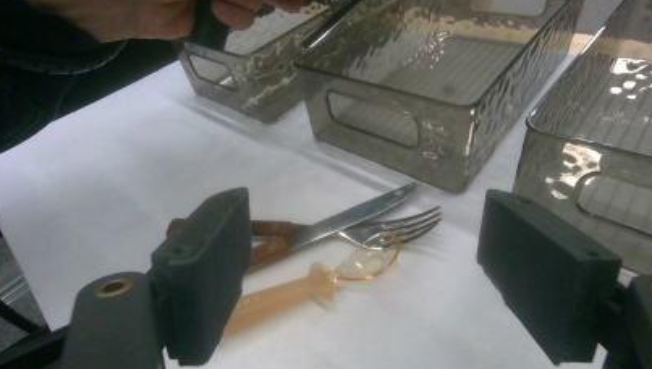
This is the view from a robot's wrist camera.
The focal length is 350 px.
Depth estimate for the wooden-handled fork at (x=403, y=224), please.
Approx. 242mm.
Camera distance of the wooden-handled knife at (x=363, y=214)?
Approx. 250mm.
Report the depth value at the surface at (x=152, y=96).
Approx. 464mm.
Depth to the amber plastic spoon at (x=298, y=290), please.
Approx. 212mm.
From the camera, how far is the surface at (x=209, y=222)?
Approx. 79mm.
Does the surface at (x=638, y=350) sit beyond the 100mm mark from the camera? Write 1 for yes and 0 for no.
0
How far is the amber plastic spoon at (x=298, y=290) located from the surface at (x=173, y=23)?
Approx. 192mm.
Estimate how far from the lens the surface at (x=173, y=23) is.
Approx. 235mm.
